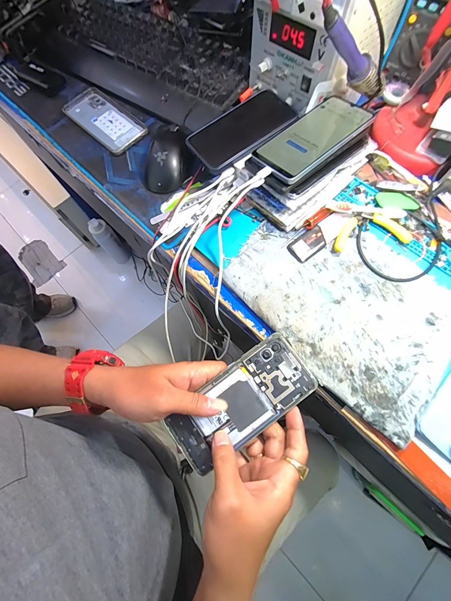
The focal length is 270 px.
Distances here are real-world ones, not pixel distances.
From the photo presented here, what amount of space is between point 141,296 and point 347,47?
1.14m

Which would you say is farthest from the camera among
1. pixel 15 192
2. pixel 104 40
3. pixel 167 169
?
pixel 15 192

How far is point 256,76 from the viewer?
1.466 ft

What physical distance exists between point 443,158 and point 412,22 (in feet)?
0.64

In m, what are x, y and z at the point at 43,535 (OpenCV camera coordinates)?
(-0.144, 0.186, 0.216)

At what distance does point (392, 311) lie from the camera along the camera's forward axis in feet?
1.12

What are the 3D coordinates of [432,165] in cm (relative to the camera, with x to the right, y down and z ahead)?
(30.3, -19.7, 40.0)

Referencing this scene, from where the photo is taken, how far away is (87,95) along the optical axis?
1.700 ft

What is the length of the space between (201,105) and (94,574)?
2.006 ft

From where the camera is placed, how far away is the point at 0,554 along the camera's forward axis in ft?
0.63

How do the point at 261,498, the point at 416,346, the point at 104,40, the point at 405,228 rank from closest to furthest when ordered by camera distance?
the point at 261,498
the point at 416,346
the point at 405,228
the point at 104,40

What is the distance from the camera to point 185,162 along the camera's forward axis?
0.43 metres

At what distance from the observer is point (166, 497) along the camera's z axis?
1.142 feet

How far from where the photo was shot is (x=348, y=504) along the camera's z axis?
1.00 m

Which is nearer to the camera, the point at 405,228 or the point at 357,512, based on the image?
the point at 405,228

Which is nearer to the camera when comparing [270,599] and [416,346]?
[416,346]

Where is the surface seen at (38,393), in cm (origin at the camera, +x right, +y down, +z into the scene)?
(-21.8, 10.9, 31.9)

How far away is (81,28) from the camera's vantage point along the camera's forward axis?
0.55 m

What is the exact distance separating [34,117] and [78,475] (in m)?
0.63

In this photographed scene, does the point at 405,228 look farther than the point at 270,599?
No

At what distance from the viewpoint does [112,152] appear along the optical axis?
47.0 centimetres

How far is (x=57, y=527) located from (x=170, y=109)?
23.01 inches

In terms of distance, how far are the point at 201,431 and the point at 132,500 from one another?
0.394 feet
